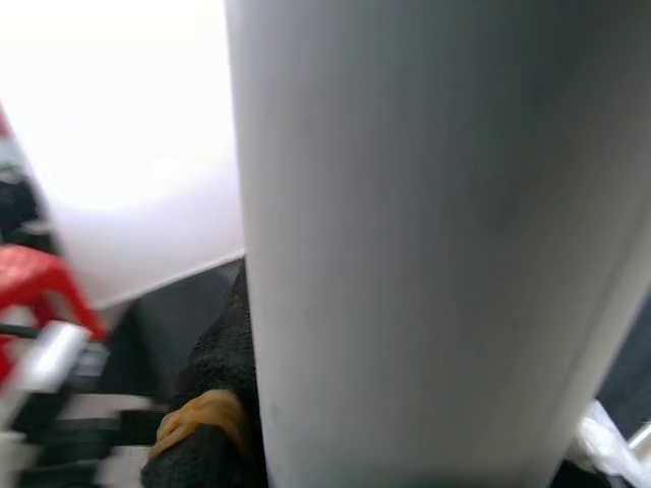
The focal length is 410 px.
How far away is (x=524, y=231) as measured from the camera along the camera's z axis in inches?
1.98

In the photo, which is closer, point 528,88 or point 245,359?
point 528,88

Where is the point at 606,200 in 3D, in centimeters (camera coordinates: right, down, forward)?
(3.4, -0.5, 5.1)

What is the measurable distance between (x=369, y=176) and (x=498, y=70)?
18mm

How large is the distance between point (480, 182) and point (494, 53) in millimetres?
14

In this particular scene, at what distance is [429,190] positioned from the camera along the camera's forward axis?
0.162 feet

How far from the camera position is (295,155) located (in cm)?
5.4

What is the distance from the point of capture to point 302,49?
49 millimetres

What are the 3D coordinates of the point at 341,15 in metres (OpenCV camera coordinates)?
(0.001, -0.025, 0.046)

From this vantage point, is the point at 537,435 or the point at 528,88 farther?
the point at 537,435

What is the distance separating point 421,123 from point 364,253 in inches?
0.69

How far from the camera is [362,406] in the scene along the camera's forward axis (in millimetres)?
62

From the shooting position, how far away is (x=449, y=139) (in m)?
0.048

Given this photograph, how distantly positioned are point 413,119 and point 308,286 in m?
0.026

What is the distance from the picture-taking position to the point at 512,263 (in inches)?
2.03

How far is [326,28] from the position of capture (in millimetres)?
47

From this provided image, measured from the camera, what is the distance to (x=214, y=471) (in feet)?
0.198

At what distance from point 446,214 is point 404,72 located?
0.017m

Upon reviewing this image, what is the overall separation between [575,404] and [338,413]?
3.8 cm

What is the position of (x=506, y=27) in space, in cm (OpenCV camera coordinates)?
(1.9, -2.3, 4.4)
